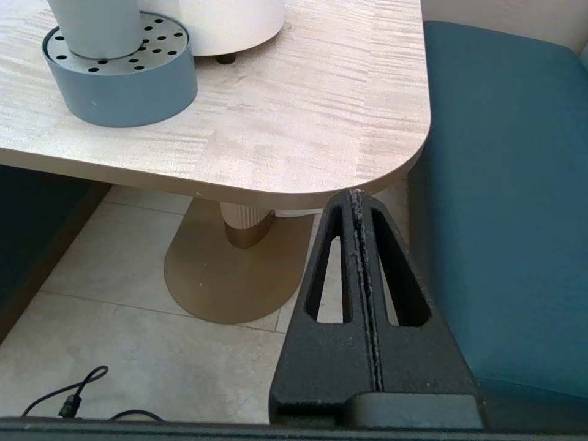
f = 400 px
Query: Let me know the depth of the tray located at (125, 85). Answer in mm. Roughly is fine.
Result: 330 mm
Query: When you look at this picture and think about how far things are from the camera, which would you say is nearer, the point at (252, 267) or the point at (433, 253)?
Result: The point at (433, 253)
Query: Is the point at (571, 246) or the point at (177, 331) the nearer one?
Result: The point at (571, 246)
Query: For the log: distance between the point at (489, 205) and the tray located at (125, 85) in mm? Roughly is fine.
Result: 668 mm
